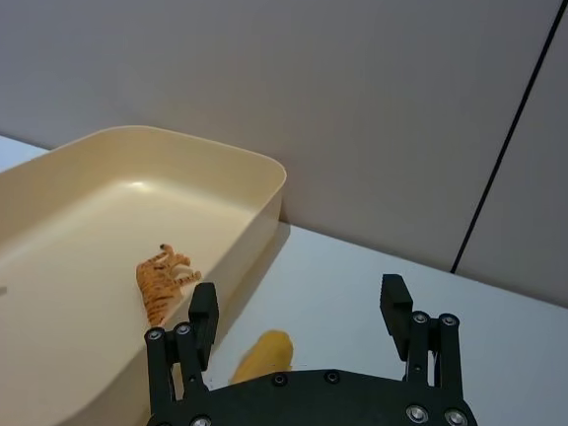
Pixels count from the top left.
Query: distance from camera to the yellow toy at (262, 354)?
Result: 27.8 cm.
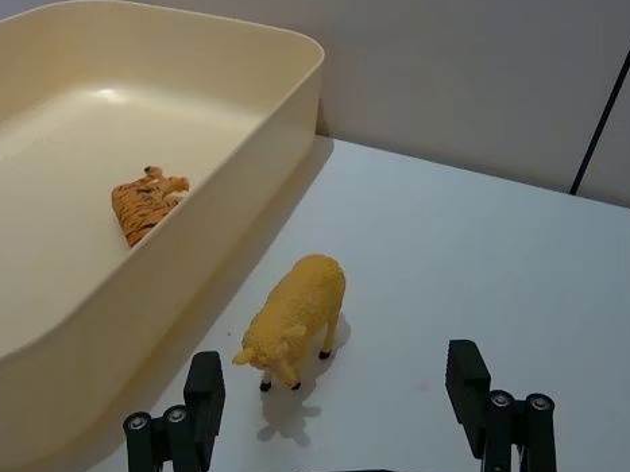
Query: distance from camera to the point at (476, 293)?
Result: 32.8 cm.
